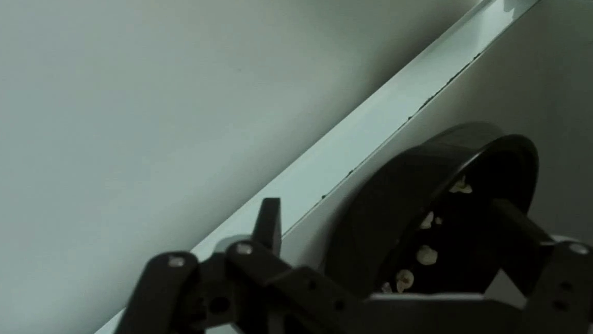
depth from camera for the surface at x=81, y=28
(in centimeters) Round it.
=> About 17cm.
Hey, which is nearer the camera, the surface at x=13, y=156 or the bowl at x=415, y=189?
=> The closer one is the surface at x=13, y=156.
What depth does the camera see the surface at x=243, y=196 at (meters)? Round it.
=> About 0.27m from the camera.
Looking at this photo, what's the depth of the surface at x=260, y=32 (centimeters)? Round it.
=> 22cm, roughly.
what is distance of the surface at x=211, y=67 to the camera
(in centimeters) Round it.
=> 21cm, roughly.
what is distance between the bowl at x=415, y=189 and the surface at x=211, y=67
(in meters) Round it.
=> Straight line: 0.13m.
